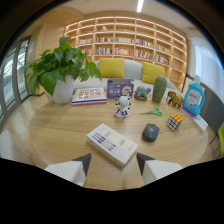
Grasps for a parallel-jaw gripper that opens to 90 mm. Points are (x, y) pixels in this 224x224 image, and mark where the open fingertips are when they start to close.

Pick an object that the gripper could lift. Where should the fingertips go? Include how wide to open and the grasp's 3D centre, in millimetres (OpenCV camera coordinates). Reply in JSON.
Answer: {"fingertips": [[168, 117], [180, 128]], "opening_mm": 89, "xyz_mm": [281, 45, 320]}

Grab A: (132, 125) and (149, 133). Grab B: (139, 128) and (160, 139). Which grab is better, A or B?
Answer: B

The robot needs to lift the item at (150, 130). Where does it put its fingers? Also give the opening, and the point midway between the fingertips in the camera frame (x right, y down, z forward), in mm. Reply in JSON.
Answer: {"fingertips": [[141, 129], [159, 137]], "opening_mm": 76, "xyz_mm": [140, 77, 291]}

